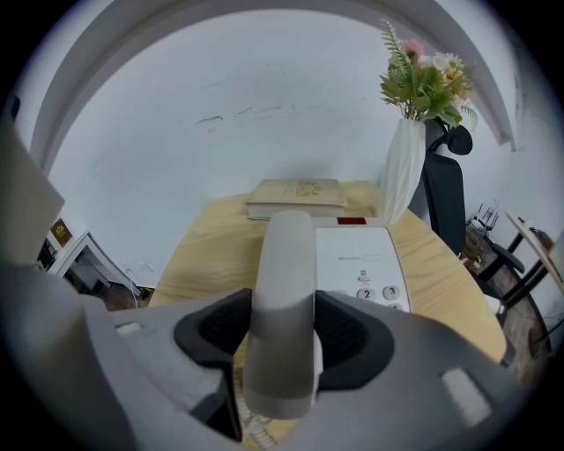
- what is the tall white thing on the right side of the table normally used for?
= it's a vase, used for holding flowers.
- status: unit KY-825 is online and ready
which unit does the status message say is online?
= the unit that's online is KY-825.
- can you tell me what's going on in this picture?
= a gripper is at a pale handset above a wooden table, with a white phone base, a closed book and a vase of flowers behind it.
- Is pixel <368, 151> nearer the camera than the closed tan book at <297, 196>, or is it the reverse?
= closed tan book at <297, 196>
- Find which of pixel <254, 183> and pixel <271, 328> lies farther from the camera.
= pixel <254, 183>
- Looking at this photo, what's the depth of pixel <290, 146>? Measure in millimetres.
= 376
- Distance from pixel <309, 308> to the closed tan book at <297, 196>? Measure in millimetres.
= 236
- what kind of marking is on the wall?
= a few dark scuff marks
